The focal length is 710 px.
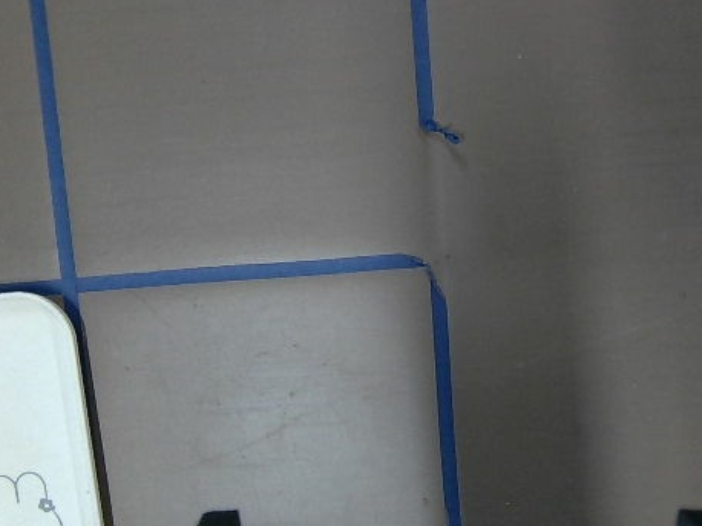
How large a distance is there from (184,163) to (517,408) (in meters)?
0.272

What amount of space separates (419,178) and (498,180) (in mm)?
52

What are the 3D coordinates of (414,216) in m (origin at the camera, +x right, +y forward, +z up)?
(0.042, 0.463, 0.030)

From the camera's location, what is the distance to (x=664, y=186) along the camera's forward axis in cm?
44.7

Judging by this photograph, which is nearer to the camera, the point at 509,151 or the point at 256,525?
the point at 509,151

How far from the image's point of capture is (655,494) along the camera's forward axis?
46.5 cm

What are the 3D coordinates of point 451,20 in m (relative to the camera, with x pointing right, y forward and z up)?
(0.064, 0.450, 0.154)

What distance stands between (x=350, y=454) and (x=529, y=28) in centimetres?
30.3

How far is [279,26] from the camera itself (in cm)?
46.0

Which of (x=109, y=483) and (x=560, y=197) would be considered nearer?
(x=560, y=197)

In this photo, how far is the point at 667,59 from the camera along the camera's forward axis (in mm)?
441

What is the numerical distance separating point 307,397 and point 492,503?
145 millimetres

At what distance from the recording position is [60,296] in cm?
48.7

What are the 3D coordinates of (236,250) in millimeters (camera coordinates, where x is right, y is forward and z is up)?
(-74, 474, 8)

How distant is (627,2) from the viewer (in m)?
0.440

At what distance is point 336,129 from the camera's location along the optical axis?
0.462 m

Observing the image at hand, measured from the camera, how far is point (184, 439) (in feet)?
1.601

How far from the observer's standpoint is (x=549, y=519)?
47.2 centimetres

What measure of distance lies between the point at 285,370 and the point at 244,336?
1.39 inches

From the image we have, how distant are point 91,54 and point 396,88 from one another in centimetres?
19.6

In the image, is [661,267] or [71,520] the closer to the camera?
[661,267]
